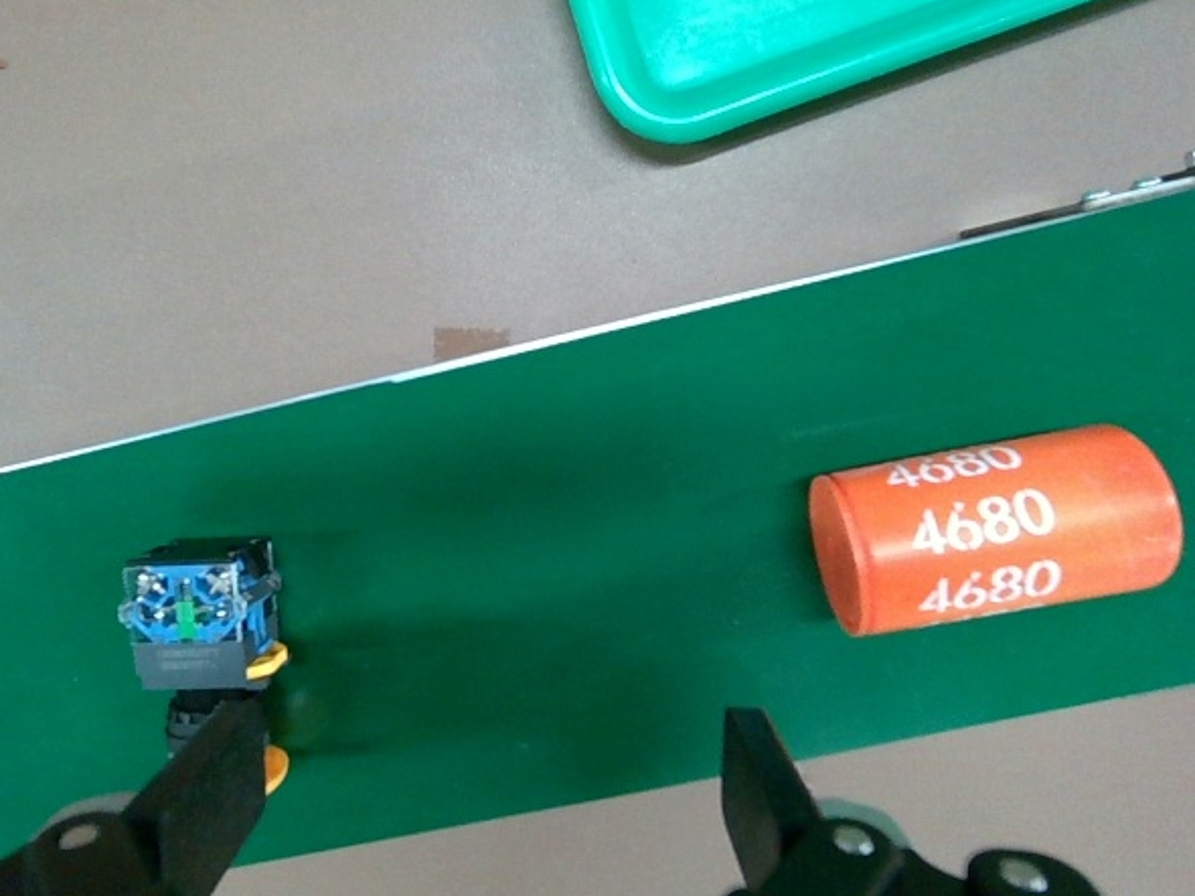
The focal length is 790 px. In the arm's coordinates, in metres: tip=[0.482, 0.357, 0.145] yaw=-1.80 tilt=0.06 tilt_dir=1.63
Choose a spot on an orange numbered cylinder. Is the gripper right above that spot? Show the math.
Orange numbered cylinder: pixel (1048, 519)
Where the gripper would land: (529, 599)
Gap right in the image ≈ 0.139 m
Gap up in the image ≈ 0.032 m
Image right, in the arm's axes = (cos(yaw), sin(yaw)) = (cos(-1.80), sin(-1.80)) = (-0.227, -0.974)
Image up, in the arm's axes = (-sin(yaw), cos(yaw)) = (0.974, -0.227)
Move = gap right * image right + gap up * image up = 0.139 * (-0.227, -0.974) + 0.032 * (0.974, -0.227) = (0.000, -0.143) m
New position = tip + move = (0.482, 0.357) + (0.000, -0.143) = (0.482, 0.214) m
Length of the move = sqrt(0.000^2 + (-0.143)^2) = 0.143 m
Lined up (within 0.02 m)? 0.143 >= 0.02, so no
